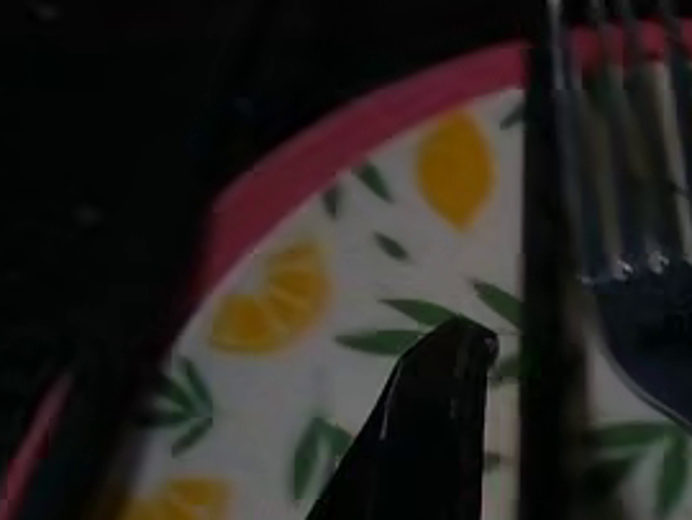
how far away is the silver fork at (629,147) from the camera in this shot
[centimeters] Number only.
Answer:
16.3
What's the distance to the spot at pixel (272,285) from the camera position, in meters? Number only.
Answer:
0.157
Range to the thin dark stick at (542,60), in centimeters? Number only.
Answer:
17.6
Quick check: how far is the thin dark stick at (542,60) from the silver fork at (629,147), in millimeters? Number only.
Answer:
24
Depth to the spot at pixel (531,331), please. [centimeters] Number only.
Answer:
15.1
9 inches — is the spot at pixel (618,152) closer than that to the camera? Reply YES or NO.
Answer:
YES
